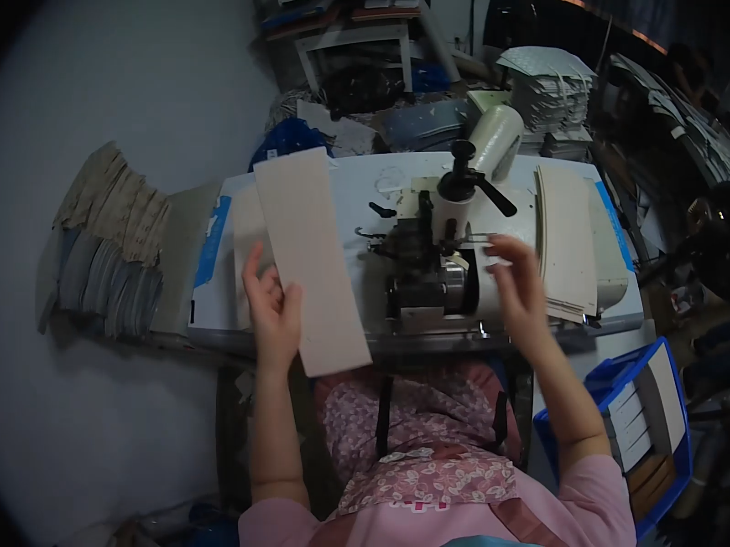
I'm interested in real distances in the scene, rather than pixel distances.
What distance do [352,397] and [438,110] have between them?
1611 mm

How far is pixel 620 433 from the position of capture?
1.233ft

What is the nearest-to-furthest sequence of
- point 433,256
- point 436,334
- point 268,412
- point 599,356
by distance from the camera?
point 268,412, point 433,256, point 436,334, point 599,356

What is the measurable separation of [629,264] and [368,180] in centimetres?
73.8

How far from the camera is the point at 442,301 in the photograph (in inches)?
17.13

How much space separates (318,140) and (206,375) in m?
1.502

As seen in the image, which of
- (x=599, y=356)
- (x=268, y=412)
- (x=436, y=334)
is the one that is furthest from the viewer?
(x=599, y=356)

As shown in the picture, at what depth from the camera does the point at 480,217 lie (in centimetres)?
71.9

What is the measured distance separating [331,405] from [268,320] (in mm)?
416

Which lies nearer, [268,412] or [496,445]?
[268,412]

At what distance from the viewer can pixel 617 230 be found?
537mm

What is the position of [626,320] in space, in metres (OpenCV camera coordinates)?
(0.625, 0.106, 0.447)

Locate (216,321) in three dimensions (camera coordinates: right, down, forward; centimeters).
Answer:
(-36.3, 11.4, 61.1)

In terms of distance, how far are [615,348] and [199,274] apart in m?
1.256

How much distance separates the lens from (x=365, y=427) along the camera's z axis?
559mm

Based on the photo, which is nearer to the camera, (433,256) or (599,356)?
(433,256)

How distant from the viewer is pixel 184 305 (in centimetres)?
62.4

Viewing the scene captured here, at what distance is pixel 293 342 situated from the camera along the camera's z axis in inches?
12.39

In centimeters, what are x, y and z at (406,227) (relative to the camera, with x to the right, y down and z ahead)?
(7.0, -7.9, 47.2)

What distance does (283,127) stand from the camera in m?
1.584

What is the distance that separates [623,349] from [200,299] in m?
1.282

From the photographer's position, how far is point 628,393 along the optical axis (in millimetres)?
398
